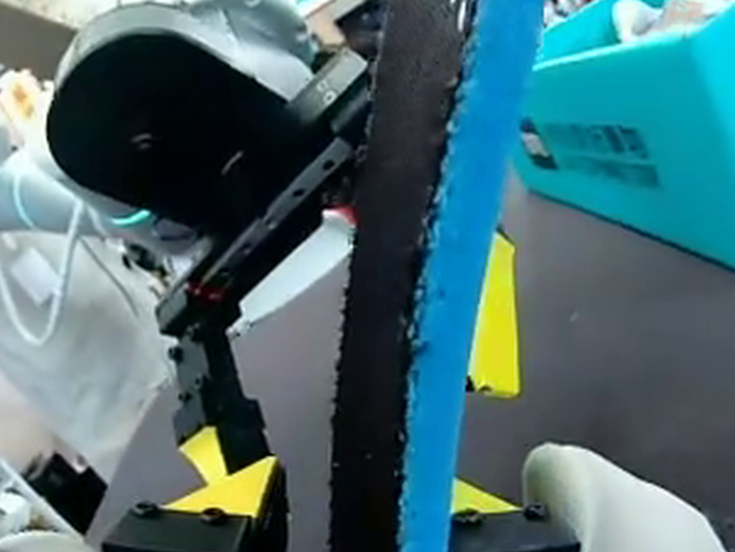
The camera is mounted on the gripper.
Point column 207, row 339 or point column 295, row 516: which one is nearer the camera? Point column 207, row 339
what is distance of point column 520, row 165 to the camera Approximately 20.6 inches
Judging from the image, how far is point column 295, row 516 from point column 207, row 339? Approximately 7.4 inches
So how far away from us is point column 527, row 168 in this picture? Approximately 19.9 inches
Tell me which of point column 608, row 109 and point column 305, row 222 sits nearer to the lens. Point column 305, row 222
Please tell me the depth of point column 699, row 42 as seen from the camera. Approximately 7.2 inches
distance from point column 527, row 168 to point column 305, row 222? Approximately 14.7 inches
